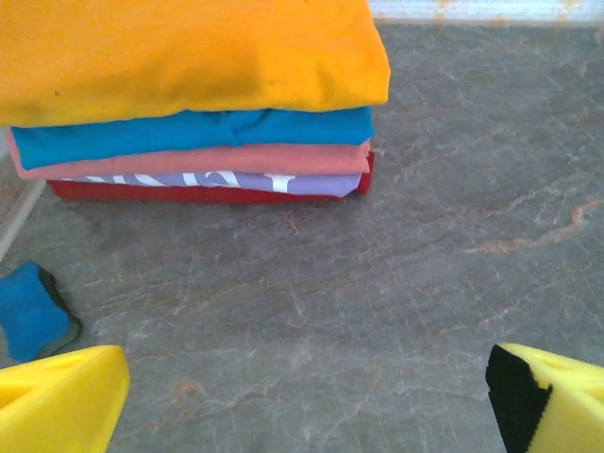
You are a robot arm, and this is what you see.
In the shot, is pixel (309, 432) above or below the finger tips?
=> below
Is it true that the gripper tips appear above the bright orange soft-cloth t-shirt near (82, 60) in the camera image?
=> no
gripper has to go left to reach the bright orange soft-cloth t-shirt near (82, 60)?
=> yes
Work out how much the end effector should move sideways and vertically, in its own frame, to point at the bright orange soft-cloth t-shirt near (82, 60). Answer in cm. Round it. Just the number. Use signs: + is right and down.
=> [-11, -7]
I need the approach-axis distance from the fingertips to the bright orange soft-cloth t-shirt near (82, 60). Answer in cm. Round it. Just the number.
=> 13
